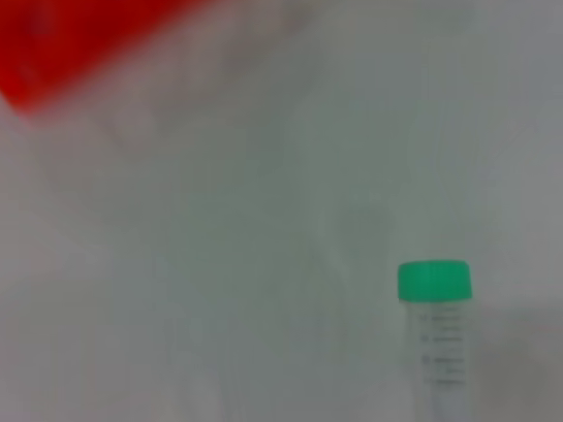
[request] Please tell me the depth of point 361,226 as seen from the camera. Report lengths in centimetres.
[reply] 25.2 cm.
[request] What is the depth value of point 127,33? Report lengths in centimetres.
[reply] 26.6 cm.
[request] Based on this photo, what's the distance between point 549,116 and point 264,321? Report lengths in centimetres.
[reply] 15.7 cm.
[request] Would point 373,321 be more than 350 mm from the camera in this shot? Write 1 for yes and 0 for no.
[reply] 0
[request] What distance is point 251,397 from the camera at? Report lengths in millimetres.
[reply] 227 mm.
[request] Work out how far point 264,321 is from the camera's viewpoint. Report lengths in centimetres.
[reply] 23.6 cm.
